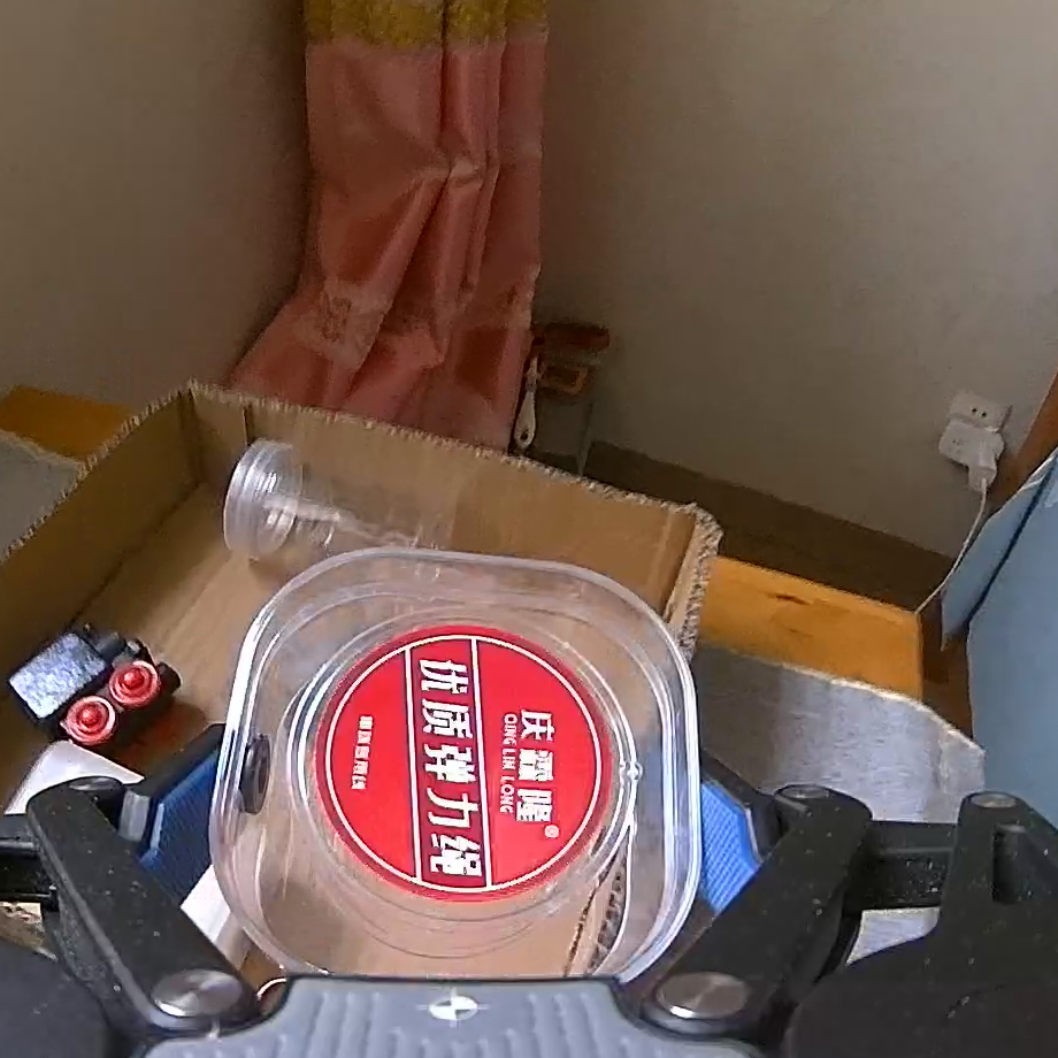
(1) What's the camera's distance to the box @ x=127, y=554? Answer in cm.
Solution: Around 37.6 cm.
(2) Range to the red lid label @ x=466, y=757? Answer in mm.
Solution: Looks like 113 mm.
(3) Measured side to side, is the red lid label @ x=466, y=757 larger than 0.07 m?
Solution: no
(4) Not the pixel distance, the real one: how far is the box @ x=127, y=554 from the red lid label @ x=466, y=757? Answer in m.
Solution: Looks like 0.306 m.
